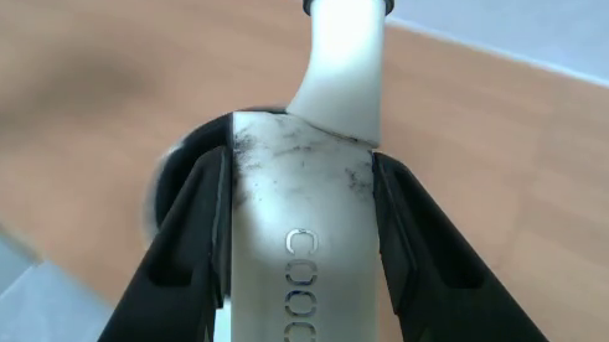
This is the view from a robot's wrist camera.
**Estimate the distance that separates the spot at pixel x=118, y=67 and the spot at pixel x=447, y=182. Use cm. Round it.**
54

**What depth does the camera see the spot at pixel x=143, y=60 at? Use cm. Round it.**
67

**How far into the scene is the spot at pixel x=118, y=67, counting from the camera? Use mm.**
657

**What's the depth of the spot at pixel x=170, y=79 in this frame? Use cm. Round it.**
63

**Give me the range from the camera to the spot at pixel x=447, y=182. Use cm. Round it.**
49

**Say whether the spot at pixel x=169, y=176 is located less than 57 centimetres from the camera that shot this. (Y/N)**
Y

